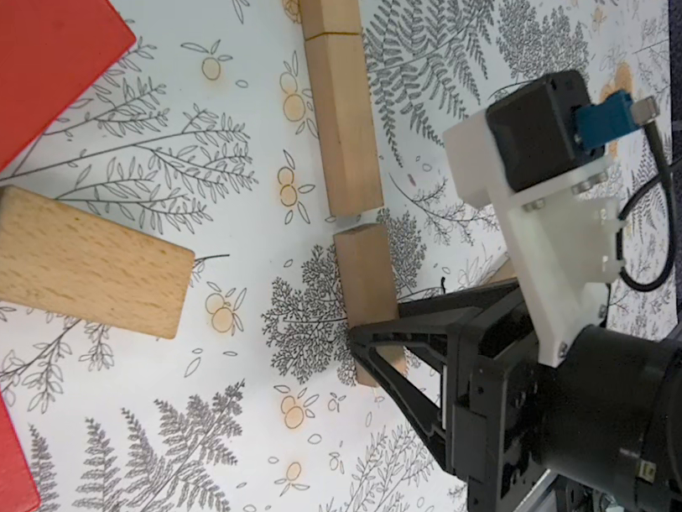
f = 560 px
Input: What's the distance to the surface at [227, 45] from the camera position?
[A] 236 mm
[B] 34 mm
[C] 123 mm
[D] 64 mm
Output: A
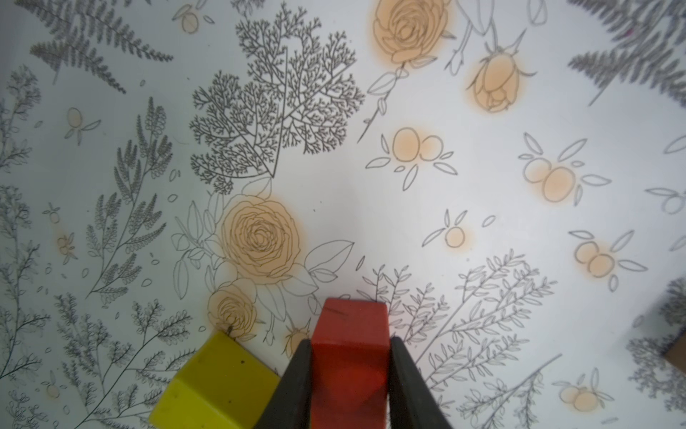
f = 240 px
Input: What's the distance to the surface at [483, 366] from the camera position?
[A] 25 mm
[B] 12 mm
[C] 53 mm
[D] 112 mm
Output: D
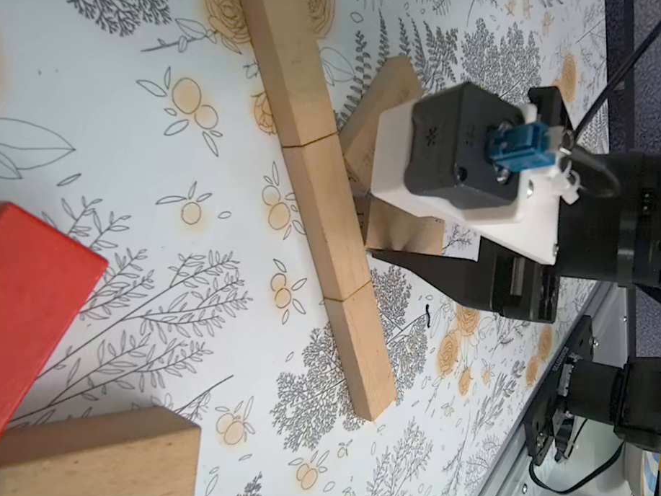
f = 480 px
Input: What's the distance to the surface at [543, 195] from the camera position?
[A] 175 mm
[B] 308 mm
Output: A
